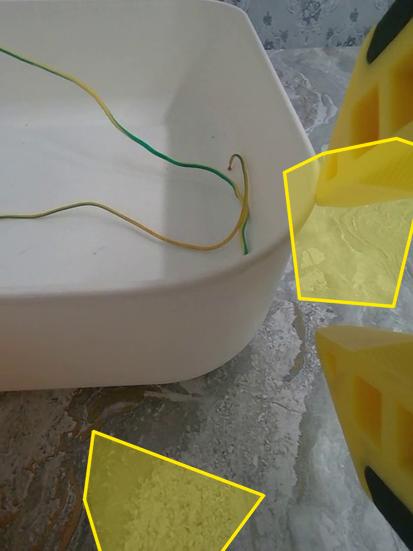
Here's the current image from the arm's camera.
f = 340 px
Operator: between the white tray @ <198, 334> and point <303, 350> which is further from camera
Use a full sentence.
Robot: Checking the white tray @ <198, 334> against point <303, 350>, the farther from the camera turns out to be point <303, 350>.
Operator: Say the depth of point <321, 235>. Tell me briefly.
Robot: The camera is separated from point <321, 235> by 19 cm.
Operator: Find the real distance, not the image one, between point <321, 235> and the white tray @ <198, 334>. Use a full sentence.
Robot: The Euclidean distance from point <321, 235> to the white tray @ <198, 334> measures 12 cm.
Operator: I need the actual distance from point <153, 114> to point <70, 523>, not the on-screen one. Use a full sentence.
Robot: The actual distance between point <153, 114> and point <70, 523> is close to 27 cm.
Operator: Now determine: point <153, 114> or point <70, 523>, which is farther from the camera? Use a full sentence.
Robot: Depth comparison of point <153, 114> and point <70, 523>: the farther is point <153, 114>.
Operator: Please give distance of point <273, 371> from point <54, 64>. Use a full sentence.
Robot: Taking depth into account, point <273, 371> and point <54, 64> are 28 cm apart.
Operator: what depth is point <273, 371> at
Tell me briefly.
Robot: Along the camera's viewing axis, point <273, 371> is 14 cm out.
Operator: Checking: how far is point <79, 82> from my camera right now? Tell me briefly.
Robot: Point <79, 82> lies at roughly 27 cm from the camera.
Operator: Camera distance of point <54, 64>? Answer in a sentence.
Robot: The distance between the camera and point <54, 64> comes out to 26 cm.
